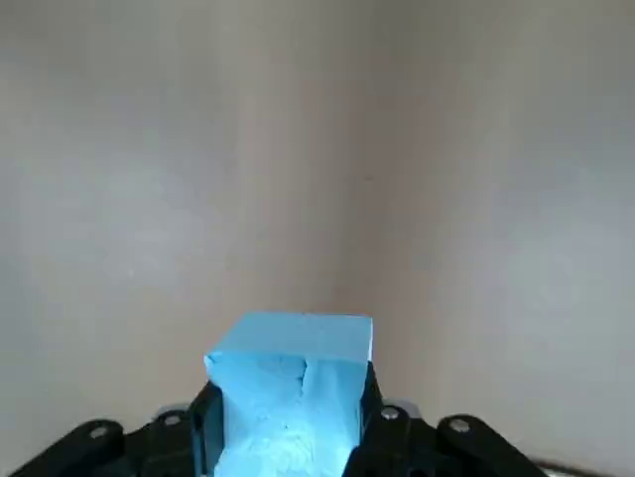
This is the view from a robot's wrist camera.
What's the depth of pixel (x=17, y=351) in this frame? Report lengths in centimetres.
50.7 cm.
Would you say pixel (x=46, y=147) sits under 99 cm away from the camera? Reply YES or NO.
YES.
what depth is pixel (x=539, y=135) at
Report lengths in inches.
12.7 in.
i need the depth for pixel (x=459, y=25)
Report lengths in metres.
0.306 m.
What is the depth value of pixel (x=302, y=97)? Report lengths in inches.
13.5 in.
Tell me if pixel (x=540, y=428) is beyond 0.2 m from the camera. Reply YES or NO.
YES.
